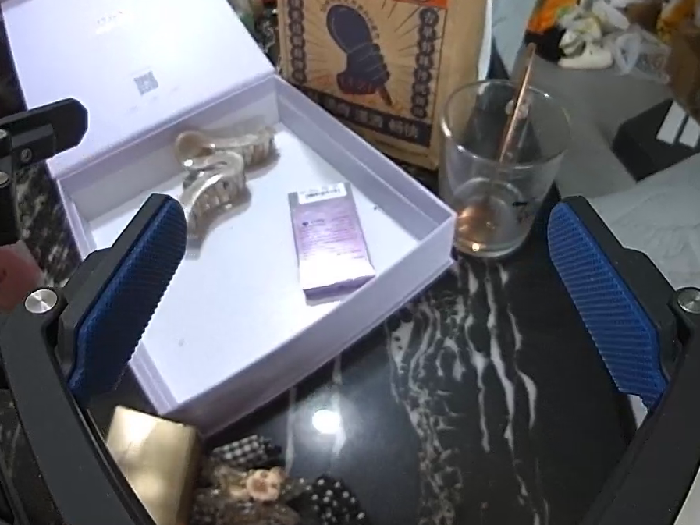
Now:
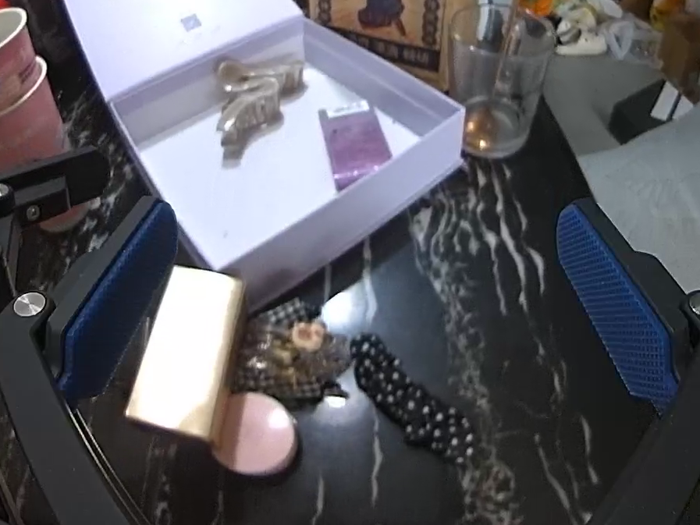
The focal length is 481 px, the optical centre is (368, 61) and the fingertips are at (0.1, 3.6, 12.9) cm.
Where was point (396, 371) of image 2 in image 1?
[360, 524]
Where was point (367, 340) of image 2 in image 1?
[330, 487]
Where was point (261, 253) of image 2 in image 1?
[218, 390]
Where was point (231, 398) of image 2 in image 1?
out of view
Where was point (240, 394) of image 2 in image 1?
out of view
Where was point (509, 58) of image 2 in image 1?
[513, 143]
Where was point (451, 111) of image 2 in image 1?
[442, 216]
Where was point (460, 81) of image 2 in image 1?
[454, 164]
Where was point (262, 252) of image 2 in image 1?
[220, 389]
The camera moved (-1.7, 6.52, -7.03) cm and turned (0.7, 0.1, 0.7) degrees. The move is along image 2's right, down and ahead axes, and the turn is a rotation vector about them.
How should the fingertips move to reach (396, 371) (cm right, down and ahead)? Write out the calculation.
Match in image 1: (360, 524)
Lens distortion: too large to triangulate
Depth by eye ≈ 22.6 cm
Right of the camera ≈ 1.6 cm
Down from the camera ≈ 17.1 cm
From the fingertips = (right, down, depth) − fingertips = (1.6, 17.1, 22.6) − (0.1, 3.6, 12.9) = (1.5, 13.5, 9.7) cm
Between the fingers? no
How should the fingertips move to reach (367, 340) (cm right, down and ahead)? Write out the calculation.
Match in image 1: (330, 487)
Lens distortion: too large to triangulate
Depth by eye ≈ 24.7 cm
Right of the camera ≈ -0.1 cm
Down from the camera ≈ 16.3 cm
From the fingertips = (right, down, depth) − fingertips = (-0.1, 16.3, 24.7) − (0.1, 3.6, 12.9) = (-0.2, 12.7, 11.8) cm
Between the fingers? no
